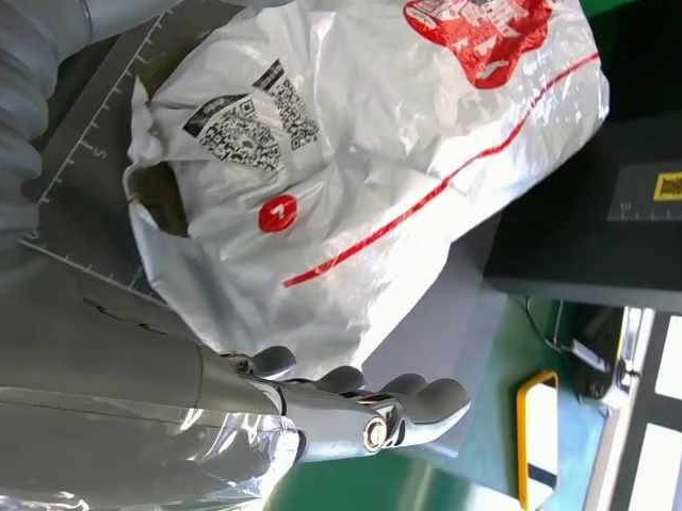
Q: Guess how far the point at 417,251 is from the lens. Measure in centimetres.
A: 23.1
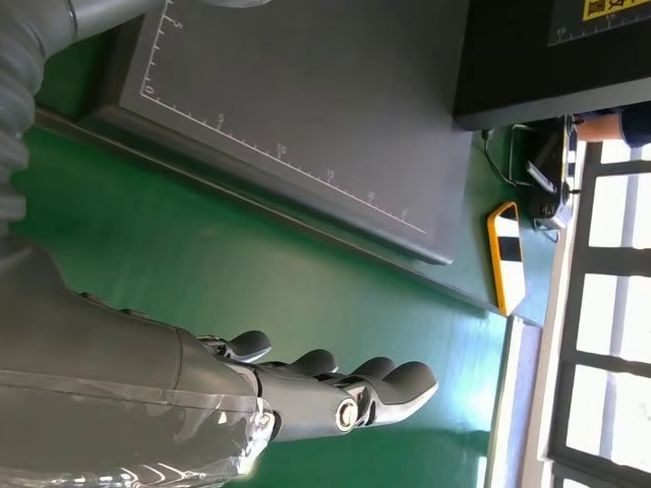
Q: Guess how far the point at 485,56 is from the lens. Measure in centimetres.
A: 45.3
